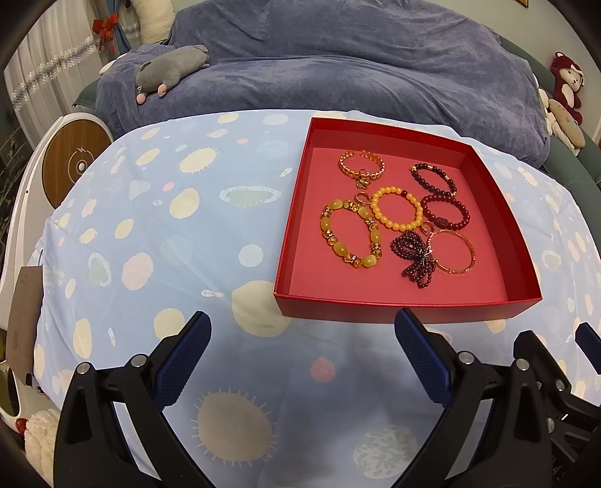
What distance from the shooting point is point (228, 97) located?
70.1cm

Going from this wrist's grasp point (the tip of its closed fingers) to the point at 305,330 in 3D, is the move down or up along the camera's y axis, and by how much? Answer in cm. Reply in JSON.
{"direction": "down", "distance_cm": 3.3}

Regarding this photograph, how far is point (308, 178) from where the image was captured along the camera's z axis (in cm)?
26.7

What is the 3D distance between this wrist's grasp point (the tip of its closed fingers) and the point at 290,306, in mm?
25

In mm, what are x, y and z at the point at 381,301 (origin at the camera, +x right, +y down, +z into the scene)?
(68, 49, 183)

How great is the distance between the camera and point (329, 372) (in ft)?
0.50

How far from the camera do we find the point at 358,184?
0.845ft

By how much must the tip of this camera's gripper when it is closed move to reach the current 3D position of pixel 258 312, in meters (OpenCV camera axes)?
(-0.034, 0.021, 0.051)

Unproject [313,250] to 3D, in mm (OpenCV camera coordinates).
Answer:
(12, 6, 212)

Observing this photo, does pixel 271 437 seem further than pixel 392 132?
No

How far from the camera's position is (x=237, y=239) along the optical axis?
0.22 m

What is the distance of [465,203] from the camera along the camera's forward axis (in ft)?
0.80

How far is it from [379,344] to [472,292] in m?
0.11

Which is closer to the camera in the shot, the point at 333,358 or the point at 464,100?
the point at 333,358

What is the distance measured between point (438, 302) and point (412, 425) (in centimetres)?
11.1

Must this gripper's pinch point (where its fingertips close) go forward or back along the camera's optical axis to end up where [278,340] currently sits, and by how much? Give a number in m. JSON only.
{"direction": "forward", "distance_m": 0.037}

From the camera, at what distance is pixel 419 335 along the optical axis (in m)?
0.08

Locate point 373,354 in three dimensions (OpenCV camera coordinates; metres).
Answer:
(0.056, 0.086, 0.158)

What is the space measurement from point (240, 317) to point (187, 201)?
16.6 centimetres

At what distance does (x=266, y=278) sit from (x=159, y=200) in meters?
0.19

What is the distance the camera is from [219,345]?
165 mm

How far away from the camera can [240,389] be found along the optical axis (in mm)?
146

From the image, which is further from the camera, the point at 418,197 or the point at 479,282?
the point at 418,197

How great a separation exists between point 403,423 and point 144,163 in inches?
19.43

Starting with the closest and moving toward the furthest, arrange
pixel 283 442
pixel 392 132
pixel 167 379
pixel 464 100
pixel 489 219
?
pixel 167 379
pixel 283 442
pixel 489 219
pixel 392 132
pixel 464 100

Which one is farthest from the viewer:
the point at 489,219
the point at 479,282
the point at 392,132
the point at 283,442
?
the point at 392,132

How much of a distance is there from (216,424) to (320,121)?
0.34m
